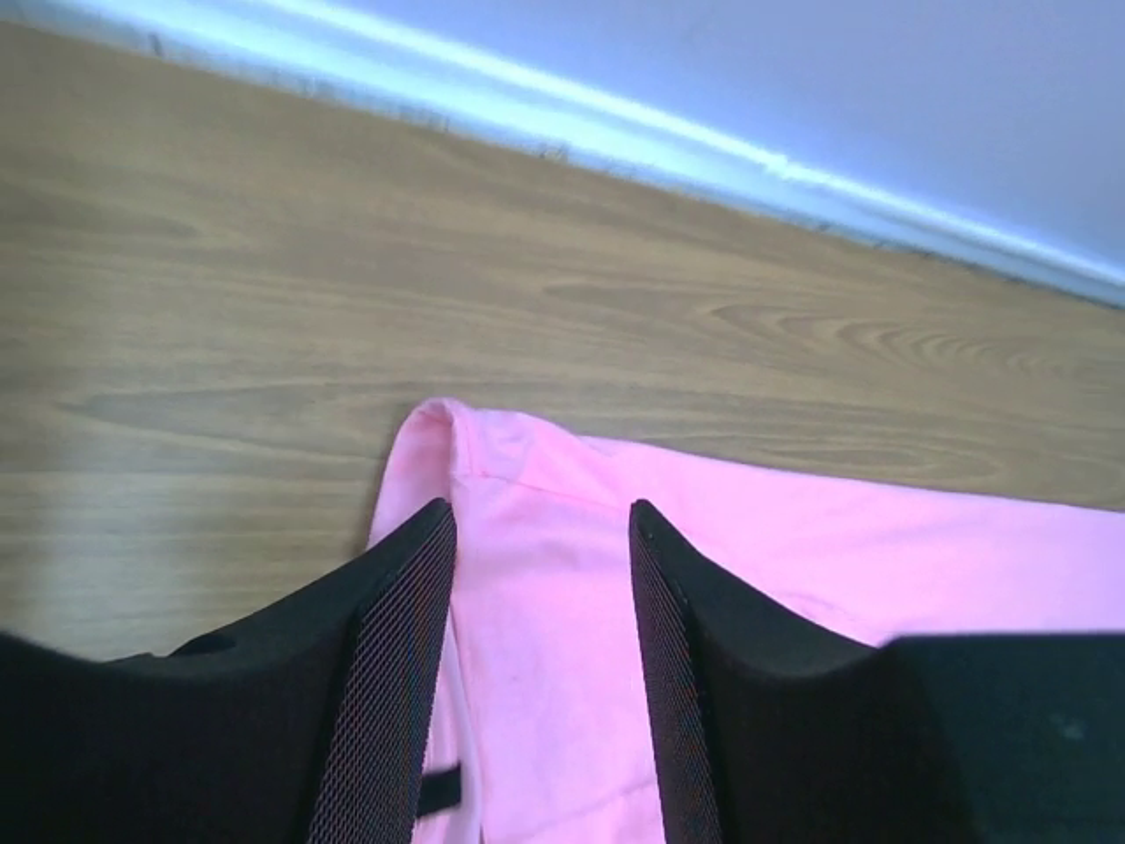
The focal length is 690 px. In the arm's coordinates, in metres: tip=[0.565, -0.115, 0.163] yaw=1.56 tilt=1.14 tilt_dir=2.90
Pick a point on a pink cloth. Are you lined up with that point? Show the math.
Pink cloth: pixel (540, 713)
Going straight down, the gripper lands at: (393, 536)
Offset right in the picture ~ 0.065 m
Offset up in the picture ~ -0.073 m
Picture right, in the arm's axes = (cos(yaw), sin(yaw)) = (cos(1.56), sin(1.56)) = (0.011, 1.000)
Picture up, in the arm's axes = (-sin(yaw), cos(yaw)) = (-1.000, 0.011)
Move = offset right * picture right + offset up * picture up = 0.065 * (0.011, 1.000) + (-0.073) * (-1.000, 0.011) = (0.074, 0.064) m
Goal = tip + move = (0.565, -0.115) + (0.074, 0.064) = (0.639, -0.051) m
Distance to move = sqrt(0.074**2 + 0.064**2) = 0.098 m
Lined up (within 0.02 m)? 0.098 >= 0.02, so no
